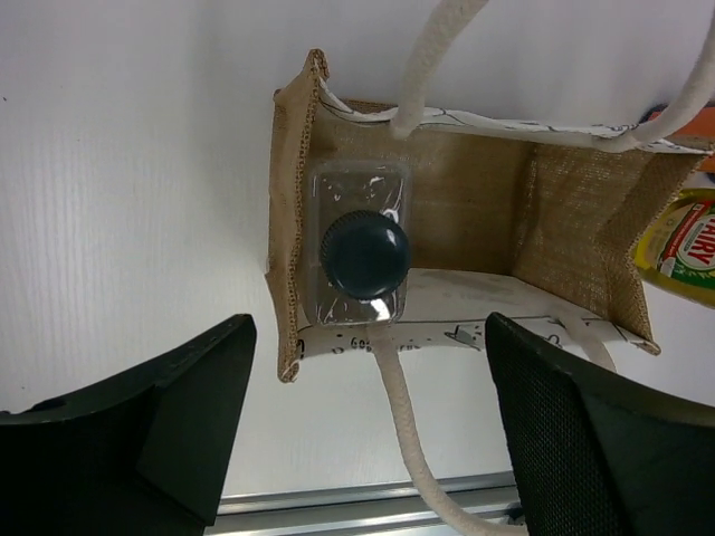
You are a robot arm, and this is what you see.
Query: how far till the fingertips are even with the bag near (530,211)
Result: 182 mm
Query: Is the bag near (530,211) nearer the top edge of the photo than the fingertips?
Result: yes
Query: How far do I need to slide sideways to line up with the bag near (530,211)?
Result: 132 mm to the right
